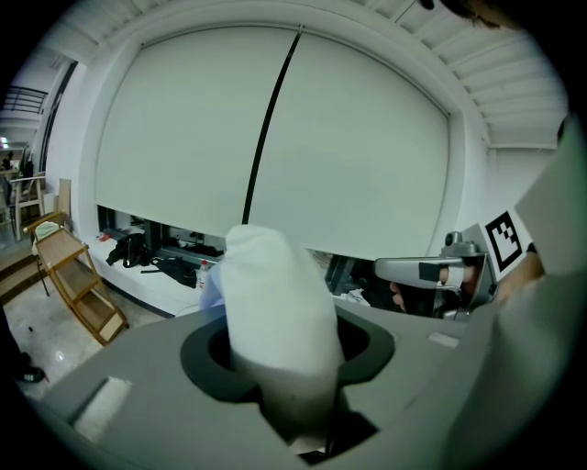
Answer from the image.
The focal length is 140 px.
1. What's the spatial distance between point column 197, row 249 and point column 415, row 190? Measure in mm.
2052 millimetres
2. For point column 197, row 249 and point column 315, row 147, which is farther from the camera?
Point column 197, row 249
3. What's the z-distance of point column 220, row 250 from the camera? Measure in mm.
1356 millimetres
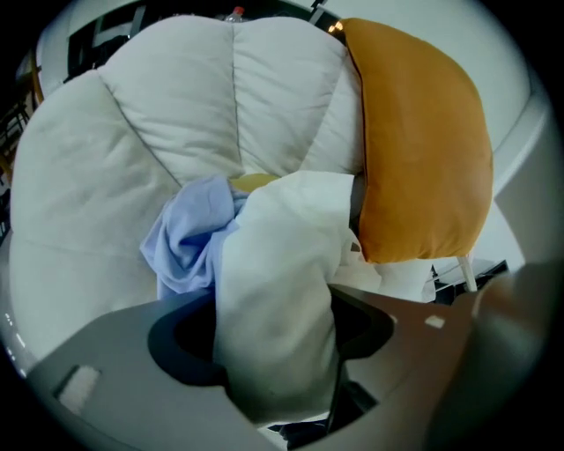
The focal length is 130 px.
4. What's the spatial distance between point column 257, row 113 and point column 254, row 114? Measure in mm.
6 millimetres
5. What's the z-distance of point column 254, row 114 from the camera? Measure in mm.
190 millimetres
